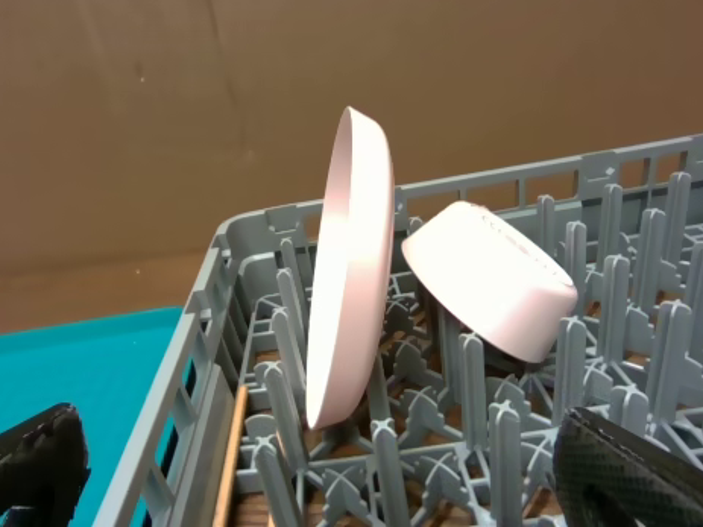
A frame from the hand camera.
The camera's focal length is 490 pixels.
The distance separating the white bowl at (349, 283) from the fingertips is eleven centimetres.
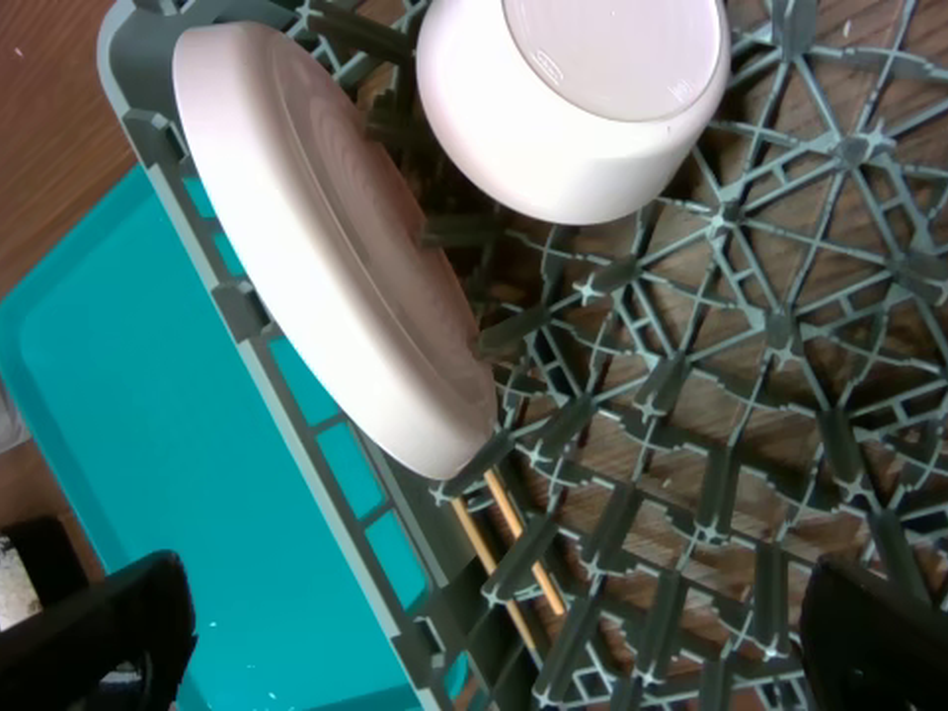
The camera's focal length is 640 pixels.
The distance separating the white bowl at (571, 85) from the fingertips is sixteen centimetres.
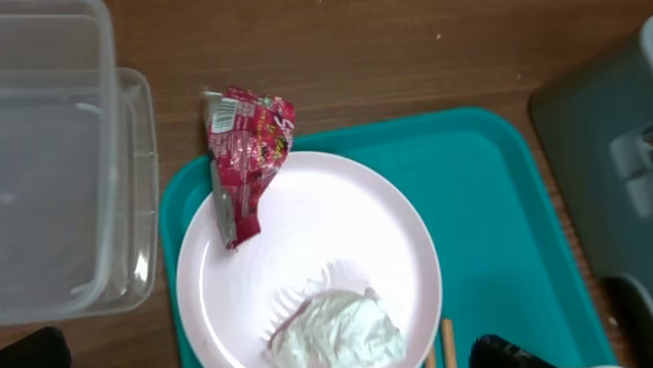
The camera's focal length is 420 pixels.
The distance separating the red wrapper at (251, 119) from the fingertips is twenty-three centimetres.
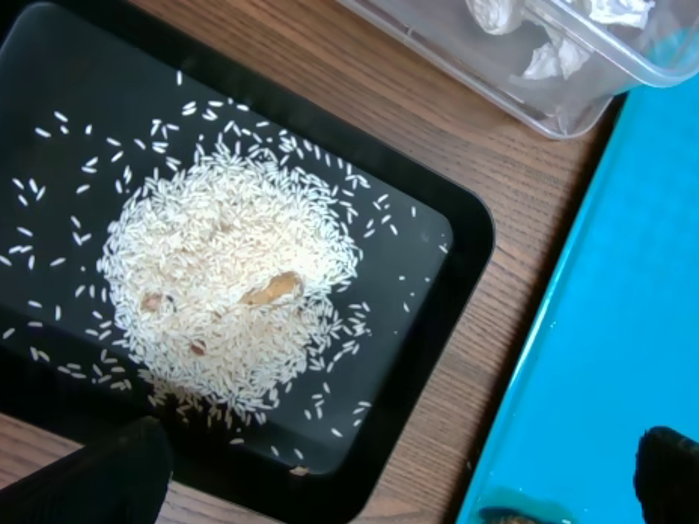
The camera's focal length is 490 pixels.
The distance separating the black tray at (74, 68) from the fingertips is twenty-six centimetres.
